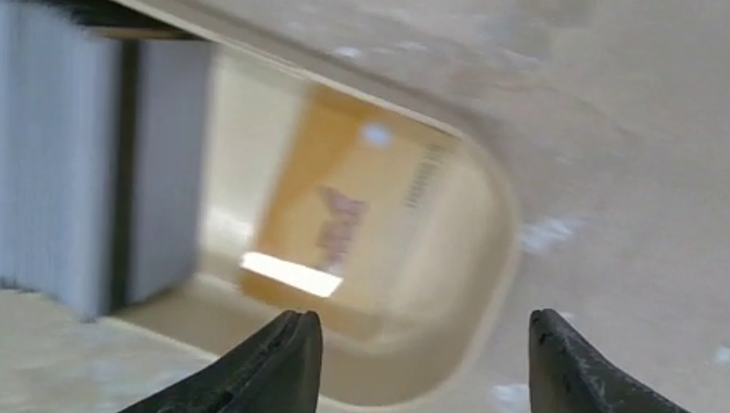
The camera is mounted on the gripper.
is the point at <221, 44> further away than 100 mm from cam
yes
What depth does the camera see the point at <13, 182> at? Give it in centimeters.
21 cm, roughly.
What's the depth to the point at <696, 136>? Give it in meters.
That's 0.24 m.
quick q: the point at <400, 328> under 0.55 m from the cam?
yes
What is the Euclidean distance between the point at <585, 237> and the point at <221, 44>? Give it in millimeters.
Estimated: 147 mm.
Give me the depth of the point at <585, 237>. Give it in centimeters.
Roughly 25 cm.
